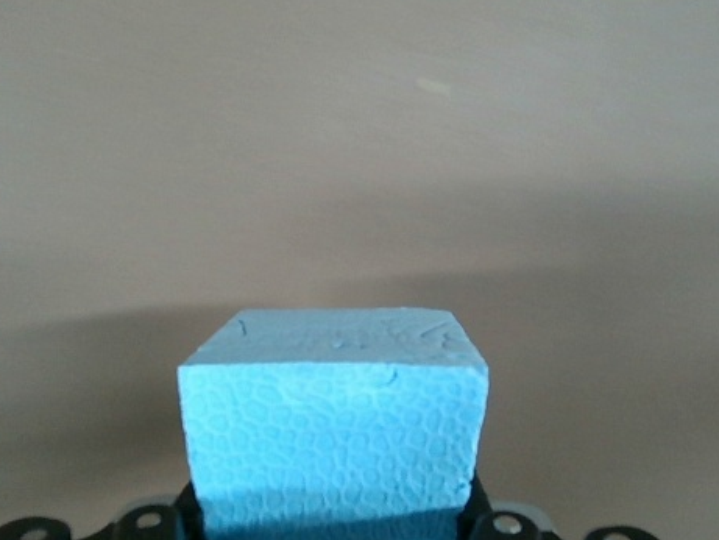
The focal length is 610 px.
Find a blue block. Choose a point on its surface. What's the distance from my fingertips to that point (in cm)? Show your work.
Where the fingertips would meet: at (342, 492), depth: about 16.4 cm
Blue block: at (332, 422), depth: about 11.8 cm
Forward = object depth - fingertip depth = 11.8 - 16.4 = -4.6 cm
Right of the fingertips: about 0.1 cm
Down from the fingertips: about -3.1 cm
Straight-line distance = sqrt(forward^2 + right^2 + down^2) = sqrt((-4.6)^2 + 0.1^2 + (-3.1)^2) = 5.5 cm
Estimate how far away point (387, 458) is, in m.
0.120
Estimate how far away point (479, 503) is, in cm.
12.7
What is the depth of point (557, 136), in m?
0.293
